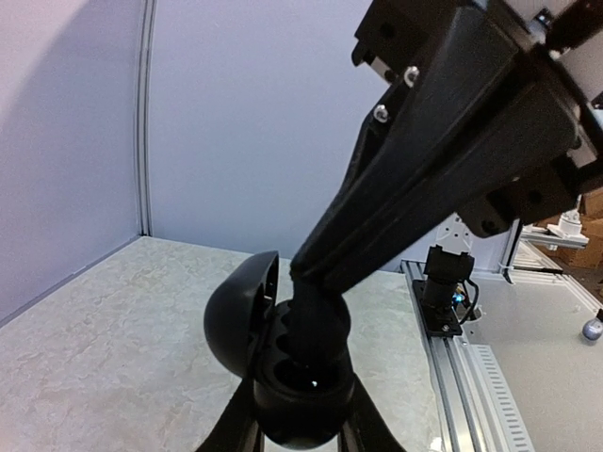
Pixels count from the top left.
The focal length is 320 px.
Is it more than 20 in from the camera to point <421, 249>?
Yes.
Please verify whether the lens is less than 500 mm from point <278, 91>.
No.
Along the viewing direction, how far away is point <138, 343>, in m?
Its depth is about 0.429 m.
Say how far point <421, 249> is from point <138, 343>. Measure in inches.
About 27.0 in, straight-line.
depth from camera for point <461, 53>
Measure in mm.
60 mm.
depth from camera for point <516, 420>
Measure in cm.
Around 30.6 cm.
